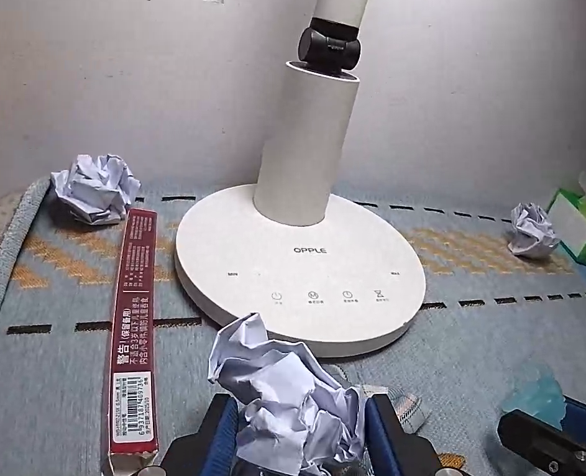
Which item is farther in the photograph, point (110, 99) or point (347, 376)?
point (110, 99)

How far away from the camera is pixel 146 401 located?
0.126 meters

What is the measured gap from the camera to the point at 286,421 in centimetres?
9.7

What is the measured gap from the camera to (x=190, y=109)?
264mm

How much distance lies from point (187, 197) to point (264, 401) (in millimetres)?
213

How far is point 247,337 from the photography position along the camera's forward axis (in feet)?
0.385

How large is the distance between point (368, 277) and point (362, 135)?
0.149m

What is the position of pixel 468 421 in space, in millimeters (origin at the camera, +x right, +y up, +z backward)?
(92, -91, -165)

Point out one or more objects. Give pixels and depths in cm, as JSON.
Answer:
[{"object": "crumpled paper ball", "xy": [295, 407], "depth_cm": 9.9}, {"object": "red box", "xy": [133, 332], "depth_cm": 15.1}]

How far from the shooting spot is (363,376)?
178mm

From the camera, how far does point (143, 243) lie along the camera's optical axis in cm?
20.1

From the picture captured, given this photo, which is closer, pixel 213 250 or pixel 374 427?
pixel 374 427

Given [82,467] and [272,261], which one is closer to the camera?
[82,467]

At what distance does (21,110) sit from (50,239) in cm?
10.3

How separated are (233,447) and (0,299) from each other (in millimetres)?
160

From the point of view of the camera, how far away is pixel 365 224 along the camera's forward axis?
10.70 inches

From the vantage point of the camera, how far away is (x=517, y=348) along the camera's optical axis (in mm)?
220

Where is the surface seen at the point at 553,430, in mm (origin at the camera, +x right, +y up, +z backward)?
(108, -74, -115)
